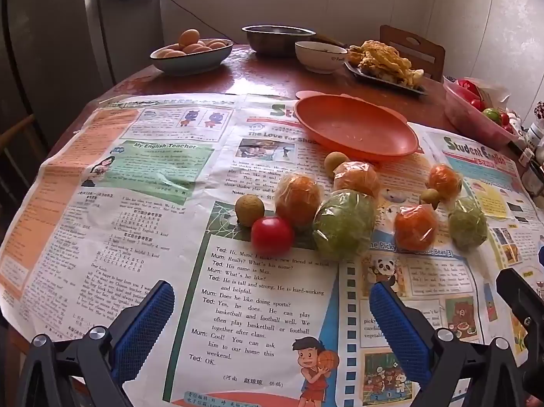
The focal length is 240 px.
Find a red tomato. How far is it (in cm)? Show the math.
Position in the image: (271, 233)
Opposite edges: (251, 236), (294, 236)
Span in the image = 294 - 251 = 43 px
Real span ≈ 2.9 cm
Depth = focal length × real span / span in the image = 240 × 2.9 / 43 = 16.2 cm
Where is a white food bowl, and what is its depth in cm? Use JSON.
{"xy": [319, 57], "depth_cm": 38.5}
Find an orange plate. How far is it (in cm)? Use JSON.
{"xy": [357, 128], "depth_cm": 28.4}
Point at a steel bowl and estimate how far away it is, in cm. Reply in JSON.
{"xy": [267, 39], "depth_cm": 44.0}
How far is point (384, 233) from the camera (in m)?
0.190
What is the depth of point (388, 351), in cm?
12.9
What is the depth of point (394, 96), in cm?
40.4
